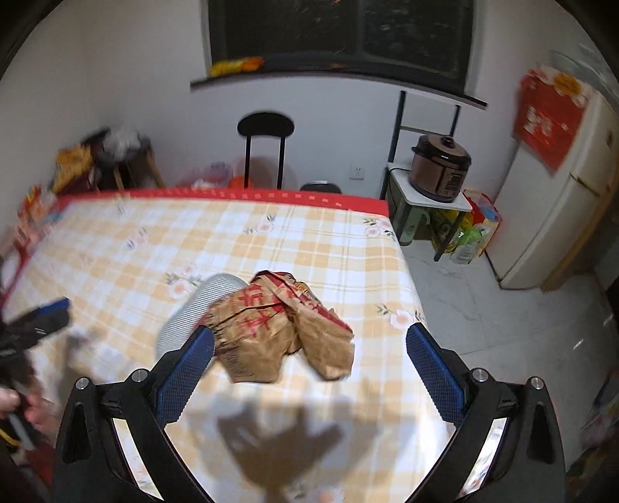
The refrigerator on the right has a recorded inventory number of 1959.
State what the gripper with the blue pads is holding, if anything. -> The gripper with the blue pads isn't holding anything, as its jaws are open and empty.
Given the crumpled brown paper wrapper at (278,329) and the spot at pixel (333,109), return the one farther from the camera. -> The spot at pixel (333,109)
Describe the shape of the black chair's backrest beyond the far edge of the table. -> The black chair's backrest is a rounded oval.
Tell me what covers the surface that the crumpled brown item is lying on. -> It is lying on a cream and yellow checked cloth with a floral pattern.
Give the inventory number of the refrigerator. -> The refrigerator's inventory number is 1959.
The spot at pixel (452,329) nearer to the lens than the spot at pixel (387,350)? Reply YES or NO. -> NO
